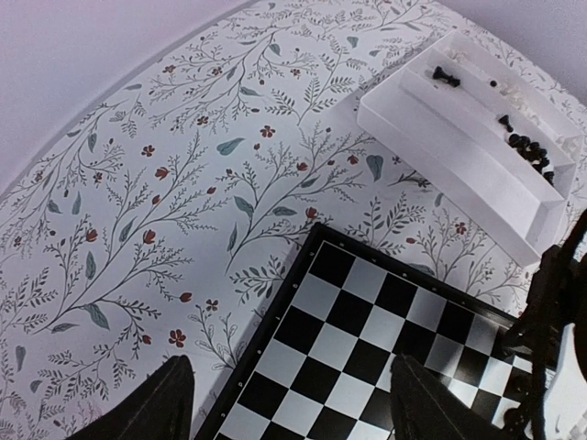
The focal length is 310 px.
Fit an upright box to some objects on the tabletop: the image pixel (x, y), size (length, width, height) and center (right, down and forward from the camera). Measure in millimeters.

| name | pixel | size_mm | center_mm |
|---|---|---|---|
| white plastic tray | [438, 112] | [291, 277, 37] | [260, -124, 333] |

